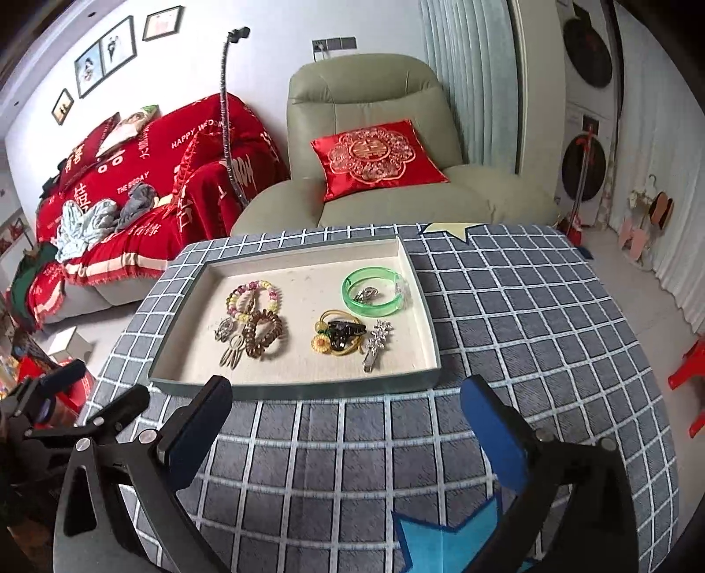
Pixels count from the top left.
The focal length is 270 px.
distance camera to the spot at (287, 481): 18 centimetres
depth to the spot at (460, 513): 14 centimetres
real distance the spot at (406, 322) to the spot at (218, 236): 83 centimetres
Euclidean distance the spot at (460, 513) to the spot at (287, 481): 14 centimetres
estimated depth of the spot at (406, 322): 29 centimetres
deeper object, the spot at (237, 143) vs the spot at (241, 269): The spot at (237, 143)
